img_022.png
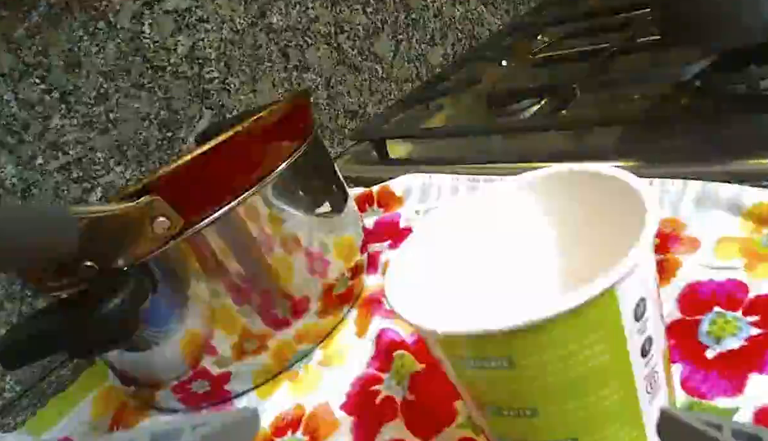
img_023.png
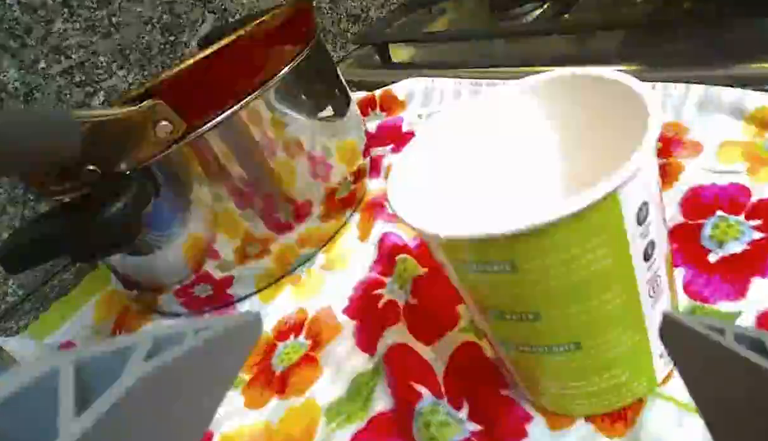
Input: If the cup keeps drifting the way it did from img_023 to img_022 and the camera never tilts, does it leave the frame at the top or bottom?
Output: bottom
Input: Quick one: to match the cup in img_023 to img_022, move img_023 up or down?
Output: down
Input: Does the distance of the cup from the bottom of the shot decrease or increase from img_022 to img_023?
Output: increase
